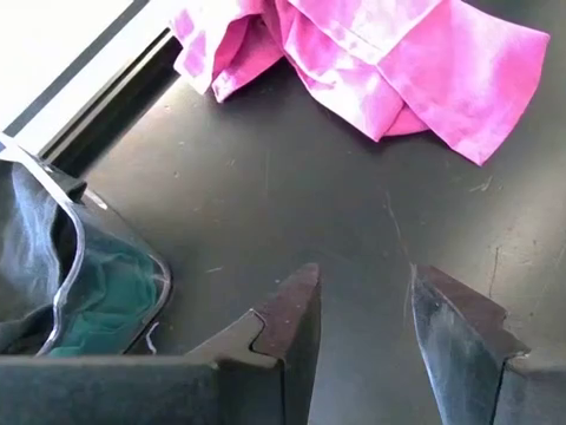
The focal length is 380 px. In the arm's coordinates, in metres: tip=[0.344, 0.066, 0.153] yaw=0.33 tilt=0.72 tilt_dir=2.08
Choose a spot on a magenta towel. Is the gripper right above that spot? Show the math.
Magenta towel: pixel (368, 59)
Spot straight below the gripper: (391, 327)
Error right in the image: about -0.004 m
Error up in the image: about 0.188 m
Image right, in the arm's axes = (cos(yaw), sin(yaw)) = (cos(0.33), sin(0.33)) = (0.946, 0.324)
Image up, in the arm's axes = (-sin(yaw), cos(yaw)) = (-0.324, 0.946)
Move = error right * image right + error up * image up = -0.004 * (0.946, 0.324) + 0.188 * (-0.324, 0.946) = (-0.065, 0.177) m
Goal = tip + move = (0.344, 0.066) + (-0.065, 0.177) = (0.279, 0.243) m
Distance to move = sqrt((-0.065)^2 + 0.177^2) = 0.189 m
Lined up (within 0.02 m)? 0.189 >= 0.02, so no
